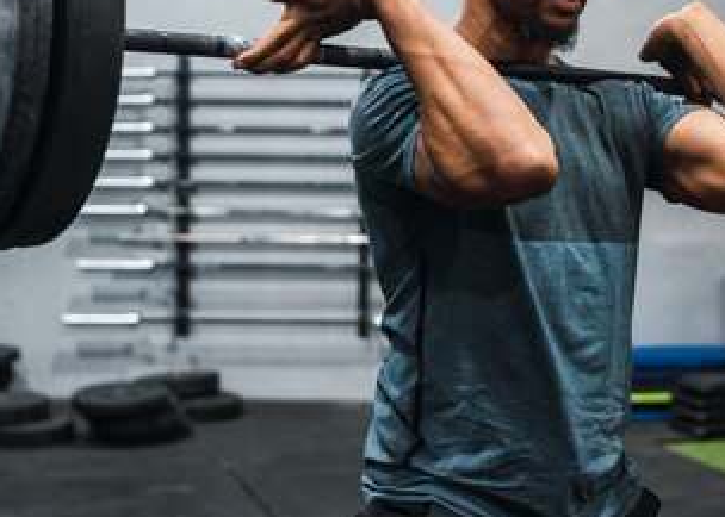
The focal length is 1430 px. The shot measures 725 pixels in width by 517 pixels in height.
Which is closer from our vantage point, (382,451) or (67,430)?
(382,451)

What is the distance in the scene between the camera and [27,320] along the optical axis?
18.7 ft

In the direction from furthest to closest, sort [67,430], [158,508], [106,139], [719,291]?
[719,291] → [67,430] → [158,508] → [106,139]

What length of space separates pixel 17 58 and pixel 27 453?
3731 millimetres

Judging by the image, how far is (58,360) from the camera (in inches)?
225

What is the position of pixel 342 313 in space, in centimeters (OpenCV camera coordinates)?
(-8, 22, 572)

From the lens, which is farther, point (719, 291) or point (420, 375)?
point (719, 291)

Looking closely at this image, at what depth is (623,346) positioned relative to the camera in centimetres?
145

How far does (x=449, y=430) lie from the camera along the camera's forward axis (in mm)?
1385

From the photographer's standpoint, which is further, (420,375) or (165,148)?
(165,148)

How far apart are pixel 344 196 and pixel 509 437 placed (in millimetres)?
4360

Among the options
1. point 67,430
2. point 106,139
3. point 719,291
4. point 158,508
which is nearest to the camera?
point 106,139

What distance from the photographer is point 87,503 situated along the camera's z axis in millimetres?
4103

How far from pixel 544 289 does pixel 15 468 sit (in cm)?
347

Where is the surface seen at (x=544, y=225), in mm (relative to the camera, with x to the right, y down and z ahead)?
(178, -33, 1387)

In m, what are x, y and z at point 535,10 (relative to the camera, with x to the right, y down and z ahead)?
(0.18, -0.26, 1.45)

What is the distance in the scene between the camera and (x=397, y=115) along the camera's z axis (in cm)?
139

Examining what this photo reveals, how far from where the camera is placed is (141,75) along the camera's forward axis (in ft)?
18.2

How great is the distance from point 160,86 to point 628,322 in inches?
173

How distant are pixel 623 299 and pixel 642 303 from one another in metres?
4.51

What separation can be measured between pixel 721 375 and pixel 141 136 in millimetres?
2392

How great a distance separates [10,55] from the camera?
1225 mm

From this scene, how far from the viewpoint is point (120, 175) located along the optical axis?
5664 millimetres
